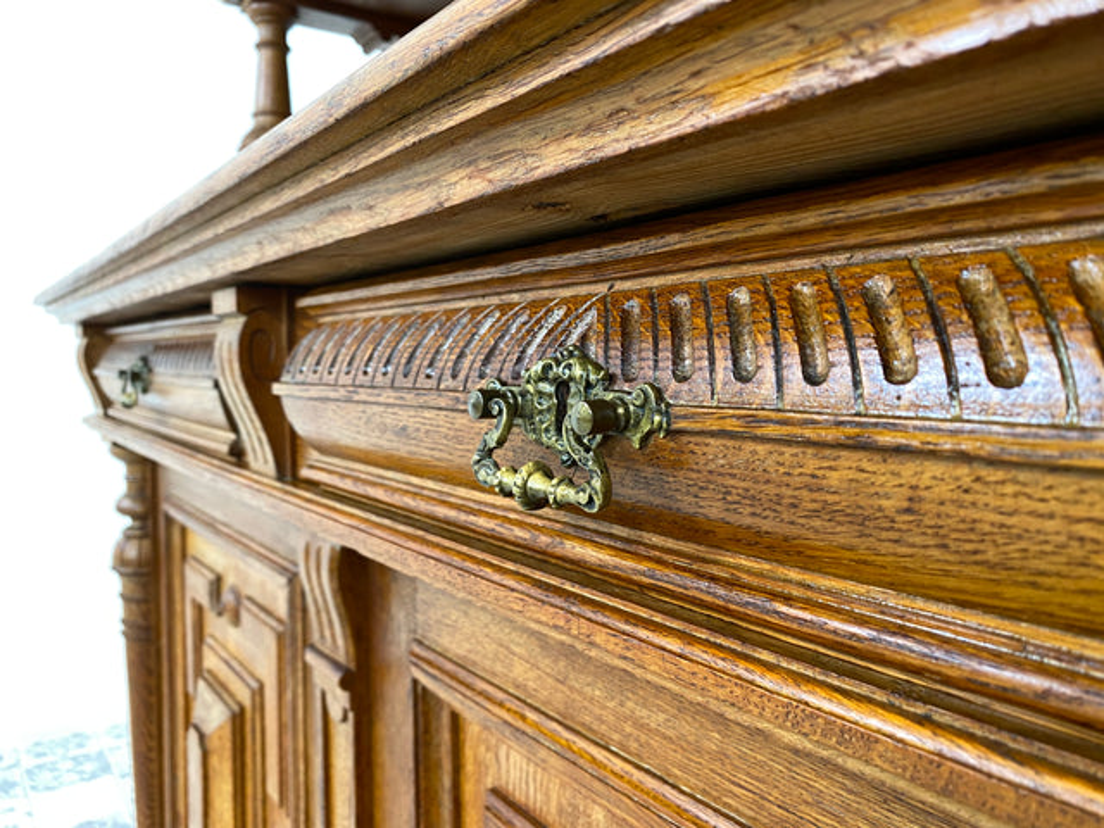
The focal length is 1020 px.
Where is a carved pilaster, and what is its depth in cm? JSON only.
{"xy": [254, 373], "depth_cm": 74.2}
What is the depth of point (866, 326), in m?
0.392
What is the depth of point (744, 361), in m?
0.420
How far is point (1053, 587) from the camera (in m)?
0.365
